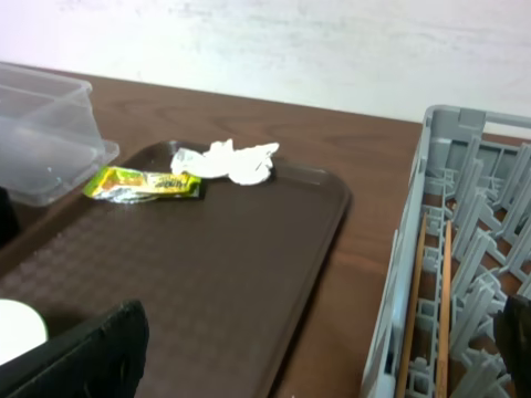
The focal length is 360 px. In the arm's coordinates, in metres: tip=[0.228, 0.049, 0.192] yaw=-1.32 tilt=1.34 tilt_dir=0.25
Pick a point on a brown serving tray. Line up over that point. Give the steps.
Brown serving tray: at (215, 258)
Where the gripper would land: below the picture
Error right in the picture ≈ -0.103 m
Error up in the picture ≈ 0.197 m
Picture right, in the arm's axes = (cos(yaw), sin(yaw)) = (cos(-1.32), sin(-1.32)) = (0.248, -0.969)
Picture up, in the arm's axes = (-sin(yaw), cos(yaw)) = (0.969, 0.248)
Move = error right * picture right + error up * picture up = -0.103 * (0.248, -0.969) + 0.197 * (0.969, 0.248) = (0.165, 0.149) m
New position = tip + move = (0.228, 0.049) + (0.165, 0.149) = (0.393, 0.198) m
Length of the move = sqrt(0.165^2 + 0.149^2) = 0.222 m
Lined up to begin with (within 0.02 m)? 0.222 >= 0.02, so no
